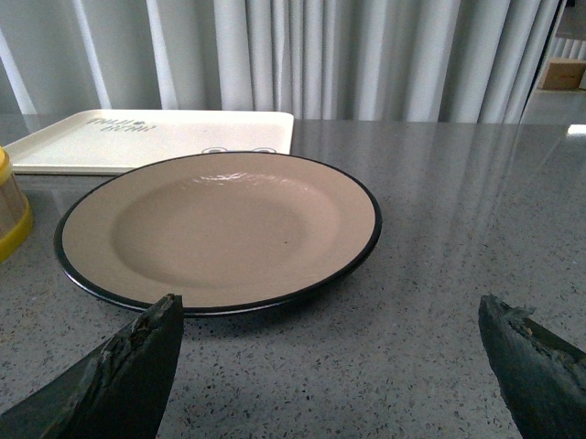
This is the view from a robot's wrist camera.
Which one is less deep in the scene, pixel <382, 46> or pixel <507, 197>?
Pixel <507, 197>, I think.
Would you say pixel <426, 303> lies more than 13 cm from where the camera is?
yep
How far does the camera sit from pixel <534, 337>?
Its depth is about 7.9 cm.
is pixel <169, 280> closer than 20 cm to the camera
nope
